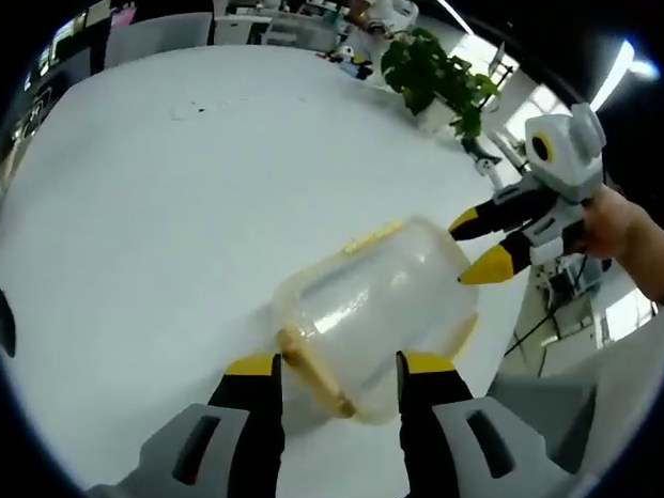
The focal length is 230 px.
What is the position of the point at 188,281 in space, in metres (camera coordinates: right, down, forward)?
(-0.123, 0.028, 0.166)

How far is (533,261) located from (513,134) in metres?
5.12

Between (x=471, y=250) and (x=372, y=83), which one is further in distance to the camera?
(x=372, y=83)

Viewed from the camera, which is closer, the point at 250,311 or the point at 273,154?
the point at 250,311

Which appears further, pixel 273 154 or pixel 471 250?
pixel 471 250

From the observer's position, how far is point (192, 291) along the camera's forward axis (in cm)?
16.4

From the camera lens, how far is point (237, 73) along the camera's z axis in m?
0.39

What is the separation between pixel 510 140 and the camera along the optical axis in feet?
9.80

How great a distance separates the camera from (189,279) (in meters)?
0.17

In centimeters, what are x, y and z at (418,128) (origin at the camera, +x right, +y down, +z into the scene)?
(24.5, -34.5, 55.1)

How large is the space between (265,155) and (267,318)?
0.21 m

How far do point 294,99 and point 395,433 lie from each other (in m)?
0.55

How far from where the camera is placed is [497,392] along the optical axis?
0.21 metres

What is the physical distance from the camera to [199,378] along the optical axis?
131 millimetres

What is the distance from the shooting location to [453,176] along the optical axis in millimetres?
476

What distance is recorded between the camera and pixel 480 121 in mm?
460

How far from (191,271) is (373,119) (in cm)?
48.9

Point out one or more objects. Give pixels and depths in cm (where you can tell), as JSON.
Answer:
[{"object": "table", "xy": [153, 205], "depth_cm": 18.1}, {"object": "potted plant", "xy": [437, 77], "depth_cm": 39.3}, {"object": "clear container", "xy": [377, 318]}]
